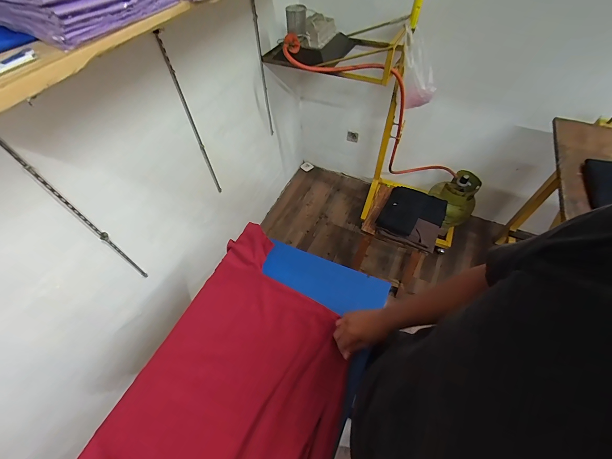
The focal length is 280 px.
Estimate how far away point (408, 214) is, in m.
1.201
